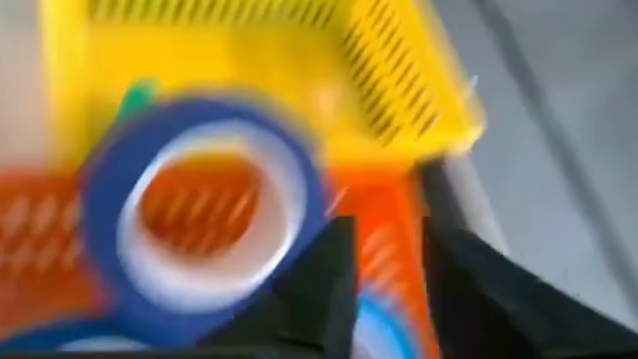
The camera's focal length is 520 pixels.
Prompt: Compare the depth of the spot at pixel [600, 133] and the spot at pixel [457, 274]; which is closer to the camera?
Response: The spot at pixel [457, 274]

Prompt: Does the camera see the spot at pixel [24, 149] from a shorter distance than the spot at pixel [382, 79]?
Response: Yep

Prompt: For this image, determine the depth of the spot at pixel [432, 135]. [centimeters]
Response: 22.5 cm

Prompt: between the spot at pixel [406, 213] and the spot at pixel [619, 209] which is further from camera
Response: The spot at pixel [619, 209]

